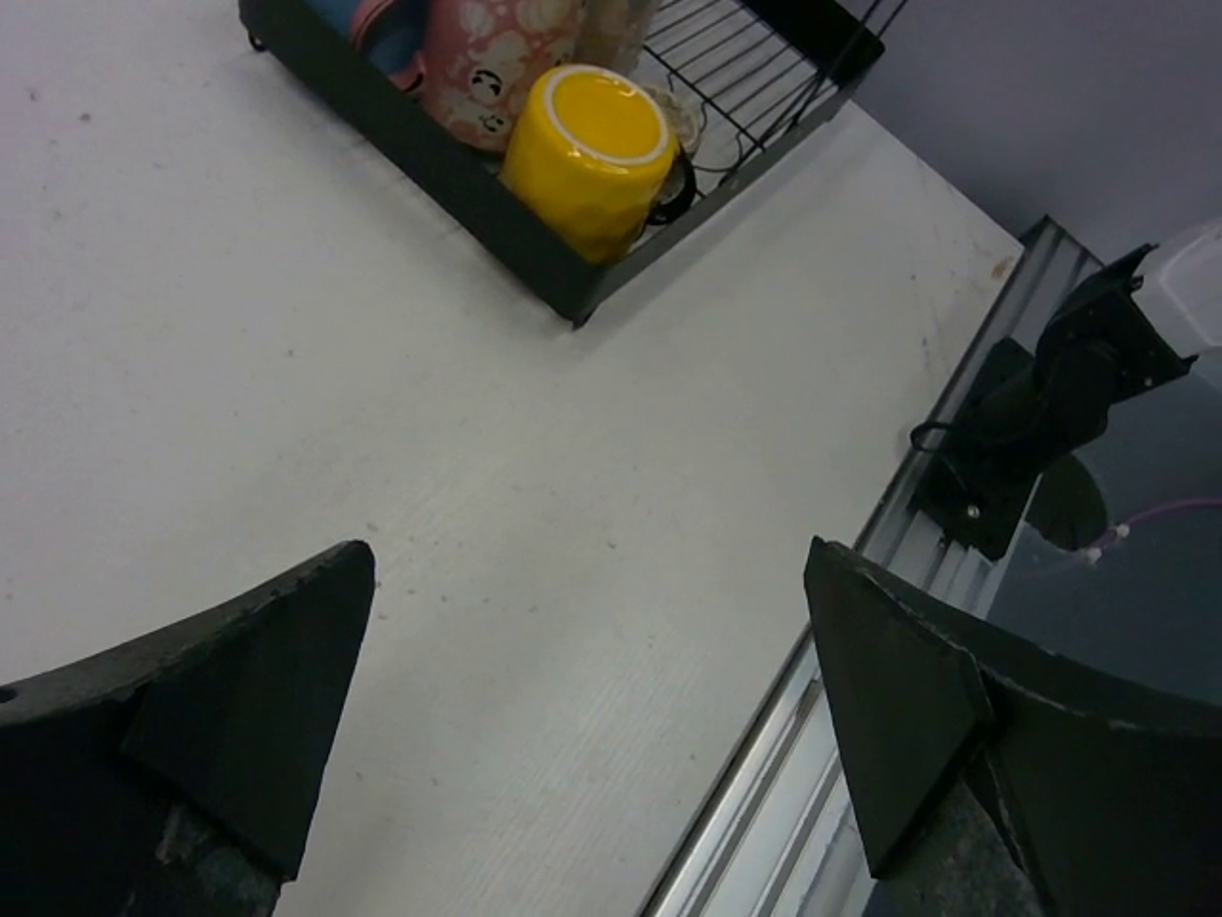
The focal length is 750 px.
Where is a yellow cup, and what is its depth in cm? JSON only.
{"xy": [592, 153], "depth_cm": 37.2}
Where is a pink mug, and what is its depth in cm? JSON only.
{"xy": [485, 52], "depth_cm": 40.2}
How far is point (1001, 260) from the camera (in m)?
0.662
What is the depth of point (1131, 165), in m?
0.640
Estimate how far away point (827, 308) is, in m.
0.551
